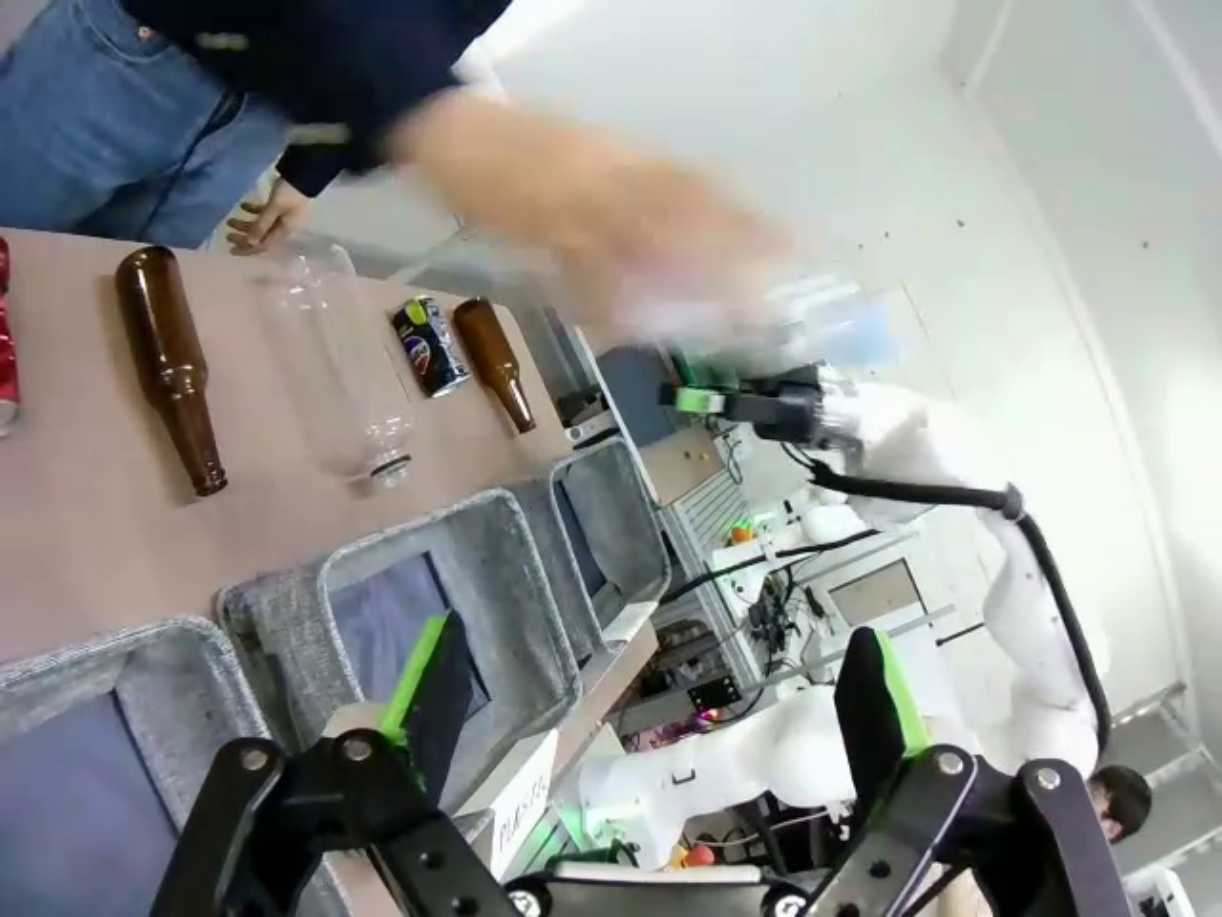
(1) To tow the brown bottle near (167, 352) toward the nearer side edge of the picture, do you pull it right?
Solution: no
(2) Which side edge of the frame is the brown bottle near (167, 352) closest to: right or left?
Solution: left
